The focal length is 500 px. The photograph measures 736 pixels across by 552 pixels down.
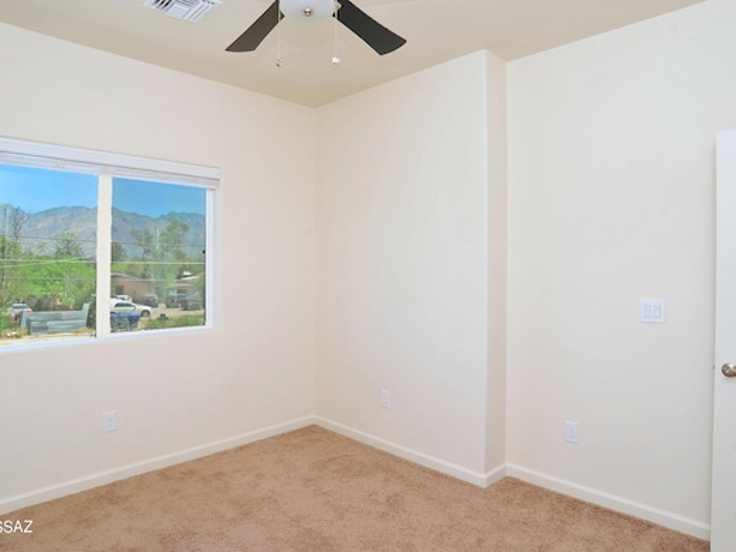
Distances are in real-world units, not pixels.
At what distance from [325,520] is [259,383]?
1464mm

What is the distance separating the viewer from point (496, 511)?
2776mm

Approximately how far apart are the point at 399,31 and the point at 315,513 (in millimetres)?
2721

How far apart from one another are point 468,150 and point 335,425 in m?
2.40

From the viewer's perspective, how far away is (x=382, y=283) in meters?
3.76

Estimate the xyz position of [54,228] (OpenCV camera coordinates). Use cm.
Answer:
(-192, -29, 310)

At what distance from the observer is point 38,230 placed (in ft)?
10.0

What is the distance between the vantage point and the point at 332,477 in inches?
128

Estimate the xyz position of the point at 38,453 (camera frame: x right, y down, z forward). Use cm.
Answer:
(-188, 102, 290)

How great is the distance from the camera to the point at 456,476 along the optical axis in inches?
127

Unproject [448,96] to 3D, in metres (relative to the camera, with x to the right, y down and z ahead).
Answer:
(0.53, -1.17, 3.29)

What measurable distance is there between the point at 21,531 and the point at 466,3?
350 centimetres

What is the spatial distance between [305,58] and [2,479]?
2.99 meters

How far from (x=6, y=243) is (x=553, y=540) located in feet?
11.1

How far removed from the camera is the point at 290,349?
13.7 ft

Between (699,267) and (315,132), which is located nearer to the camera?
(699,267)

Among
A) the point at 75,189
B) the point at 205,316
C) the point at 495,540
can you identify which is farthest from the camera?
the point at 205,316

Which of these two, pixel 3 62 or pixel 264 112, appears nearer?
pixel 3 62

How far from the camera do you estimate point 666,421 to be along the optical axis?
104 inches

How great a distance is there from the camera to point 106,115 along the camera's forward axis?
3161 millimetres

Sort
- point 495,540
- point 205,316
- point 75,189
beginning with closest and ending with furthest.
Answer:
point 495,540, point 75,189, point 205,316

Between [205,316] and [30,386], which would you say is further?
[205,316]

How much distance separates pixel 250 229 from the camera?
3.88 meters
